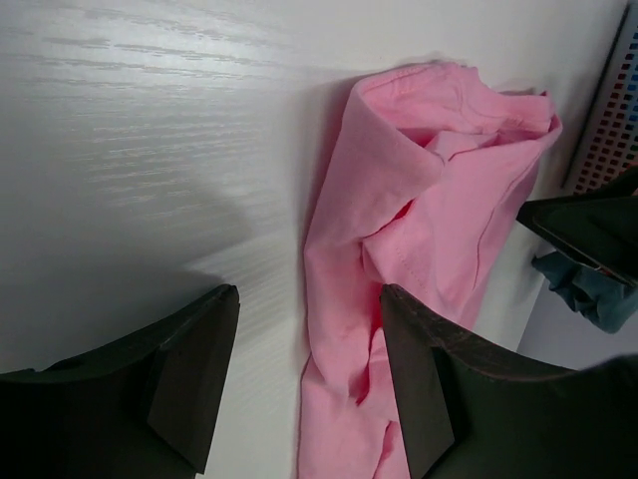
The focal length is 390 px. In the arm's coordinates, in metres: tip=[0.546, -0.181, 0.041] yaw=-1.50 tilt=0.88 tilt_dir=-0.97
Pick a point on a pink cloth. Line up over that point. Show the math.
Pink cloth: at (431, 179)
Going straight down, the gripper lands at: (270, 268)
Offset right in the image ≈ 0.044 m
Offset up in the image ≈ 0.037 m
Image right, in the arm's axes = (cos(yaw), sin(yaw)) = (cos(-1.50), sin(-1.50)) = (0.071, -0.997)
Image up, in the arm's axes = (-sin(yaw), cos(yaw)) = (0.997, 0.071)
Move = offset right · image right + offset up · image up = 0.044 · (0.071, -0.997) + 0.037 · (0.997, 0.071) = (0.040, -0.041) m
Goal = tip + move = (0.546, -0.181) + (0.040, -0.041) = (0.586, -0.222) m
Length of the move = √(0.040² + (-0.041)²) = 0.057 m
Lined up before moving (within 0.02 m)? 0.057 ≥ 0.02, so no
